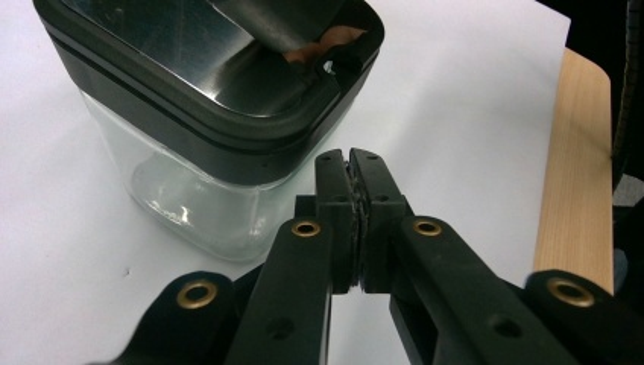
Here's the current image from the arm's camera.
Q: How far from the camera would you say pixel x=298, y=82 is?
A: Maybe 84 mm.
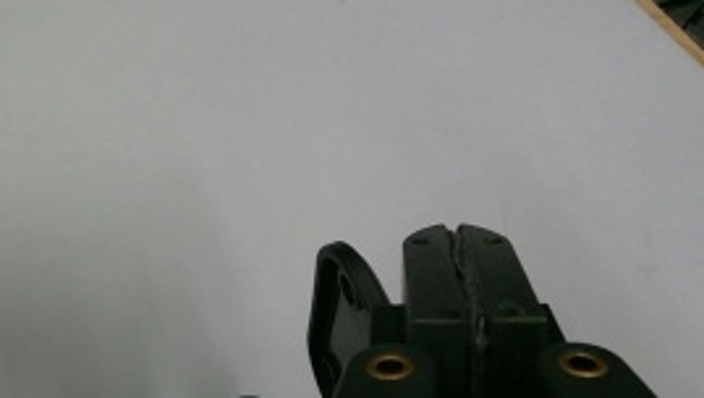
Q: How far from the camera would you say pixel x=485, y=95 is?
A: Maybe 343 mm.
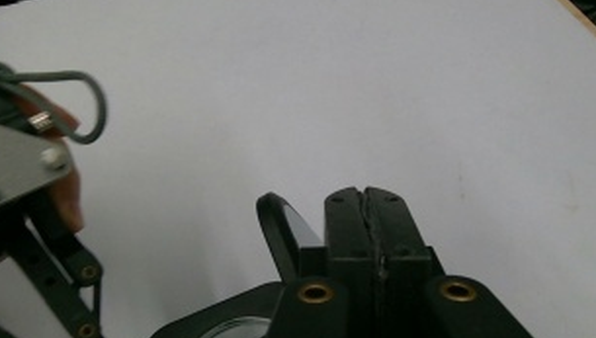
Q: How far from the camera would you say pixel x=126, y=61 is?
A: Maybe 358 mm.
